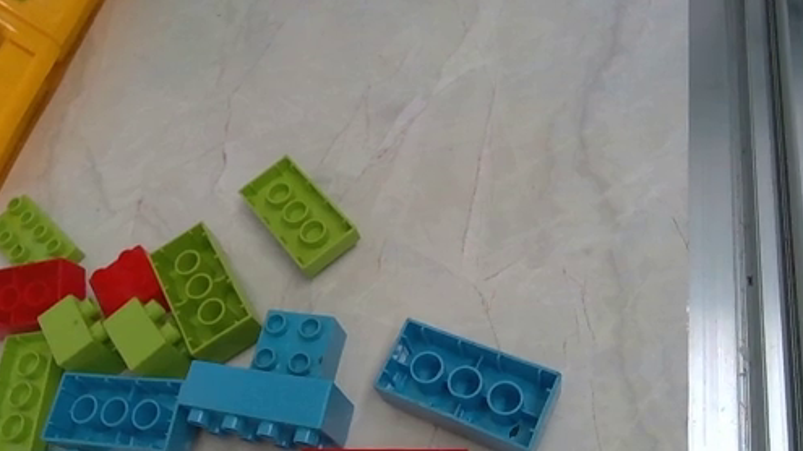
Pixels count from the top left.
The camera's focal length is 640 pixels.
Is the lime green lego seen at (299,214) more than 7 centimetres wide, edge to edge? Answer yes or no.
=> no
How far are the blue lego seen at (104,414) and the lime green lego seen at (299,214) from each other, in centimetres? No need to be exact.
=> 13 centimetres
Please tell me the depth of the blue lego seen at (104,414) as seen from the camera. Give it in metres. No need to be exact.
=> 0.27 metres
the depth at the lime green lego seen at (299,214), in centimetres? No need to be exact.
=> 31 centimetres
